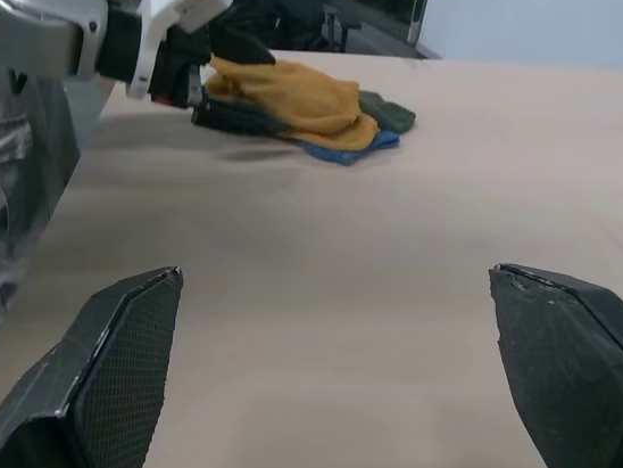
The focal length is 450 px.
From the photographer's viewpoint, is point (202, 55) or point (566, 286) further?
point (202, 55)

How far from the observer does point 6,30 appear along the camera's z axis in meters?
0.26

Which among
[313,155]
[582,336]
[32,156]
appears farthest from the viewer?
[32,156]

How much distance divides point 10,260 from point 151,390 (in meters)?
0.77

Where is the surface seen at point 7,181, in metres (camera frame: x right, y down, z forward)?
(-0.443, -0.076, 0.631)

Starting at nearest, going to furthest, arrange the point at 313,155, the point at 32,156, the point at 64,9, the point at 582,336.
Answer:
the point at 582,336, the point at 64,9, the point at 313,155, the point at 32,156

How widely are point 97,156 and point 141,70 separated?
3.45 inches

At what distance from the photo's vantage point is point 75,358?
6.2 cm

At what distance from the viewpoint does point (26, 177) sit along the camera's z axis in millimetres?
672

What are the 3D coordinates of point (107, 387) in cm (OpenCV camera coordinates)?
(-2.9, 2.2, 6.3)

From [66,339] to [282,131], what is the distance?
353mm

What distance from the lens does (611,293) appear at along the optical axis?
76 mm

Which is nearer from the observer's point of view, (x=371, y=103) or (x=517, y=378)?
(x=517, y=378)

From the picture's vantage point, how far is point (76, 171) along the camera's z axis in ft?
1.09

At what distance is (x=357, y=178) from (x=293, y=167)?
0.05 metres

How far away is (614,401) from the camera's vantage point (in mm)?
63

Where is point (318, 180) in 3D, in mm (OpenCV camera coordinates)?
(6, -42, 357)

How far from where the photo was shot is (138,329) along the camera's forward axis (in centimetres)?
7.5

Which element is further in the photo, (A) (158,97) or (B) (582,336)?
(A) (158,97)

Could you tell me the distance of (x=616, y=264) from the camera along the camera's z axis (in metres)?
0.31

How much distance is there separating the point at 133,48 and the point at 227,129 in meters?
0.11

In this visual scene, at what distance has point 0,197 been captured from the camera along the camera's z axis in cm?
63.5

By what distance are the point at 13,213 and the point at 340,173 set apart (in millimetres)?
562
